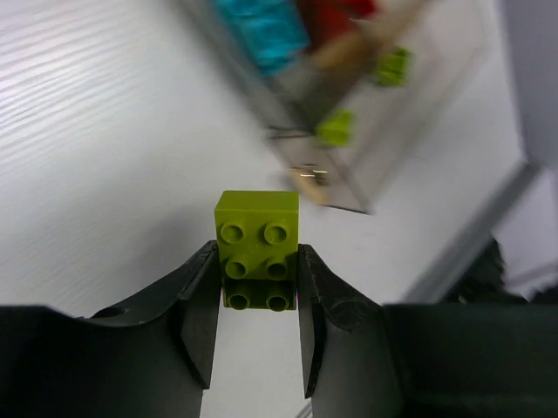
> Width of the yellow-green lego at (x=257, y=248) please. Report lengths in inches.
~1.2in.
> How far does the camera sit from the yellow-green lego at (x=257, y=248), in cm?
~13.2cm.
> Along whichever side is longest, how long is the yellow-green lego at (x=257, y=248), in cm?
~4.9cm.
